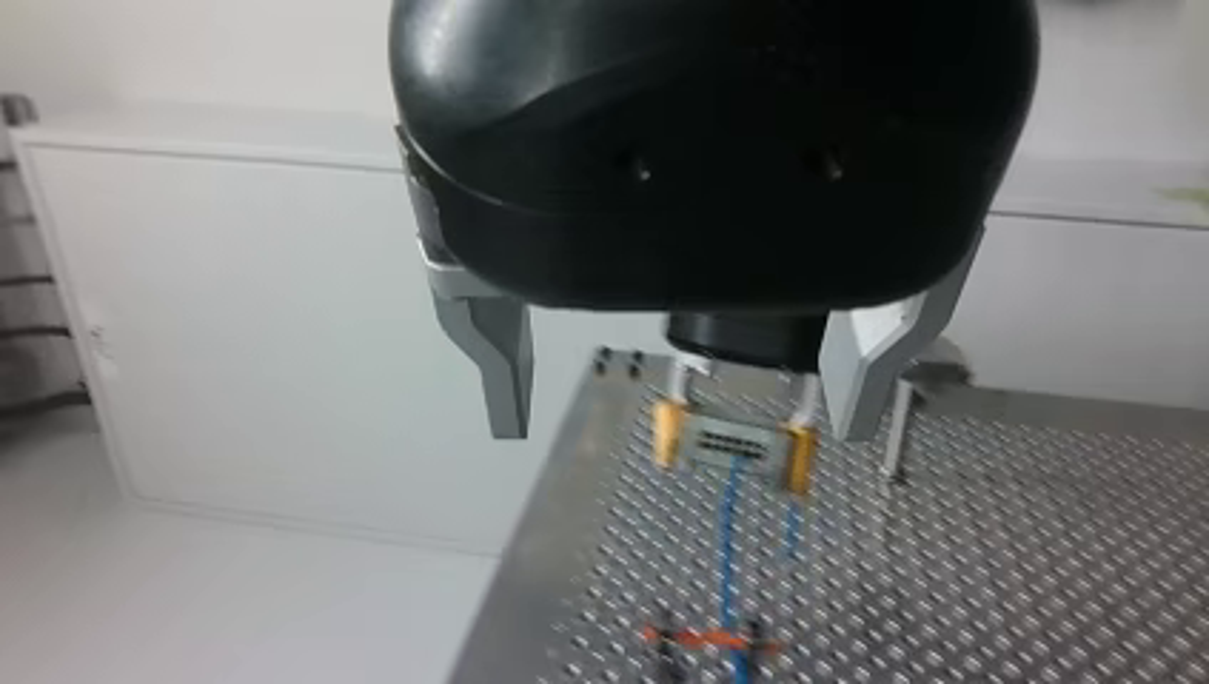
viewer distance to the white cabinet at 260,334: 144.9 cm
